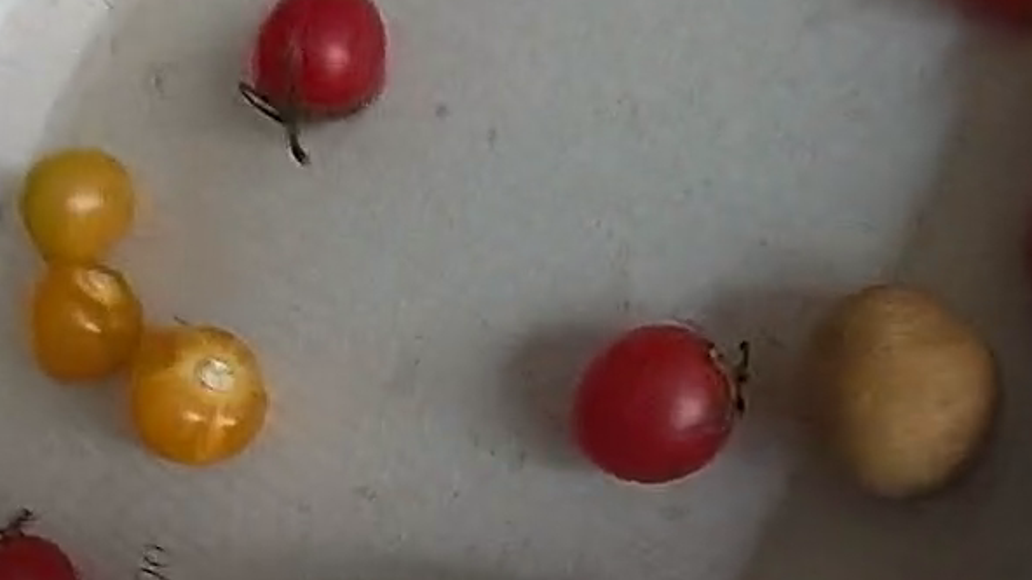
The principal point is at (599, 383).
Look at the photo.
[request] Identify the brown kiwi and give its position relative to the camera as x, y, z in mm, using the axes x right, y up, z forward.
[reply] (36, 2, 115)
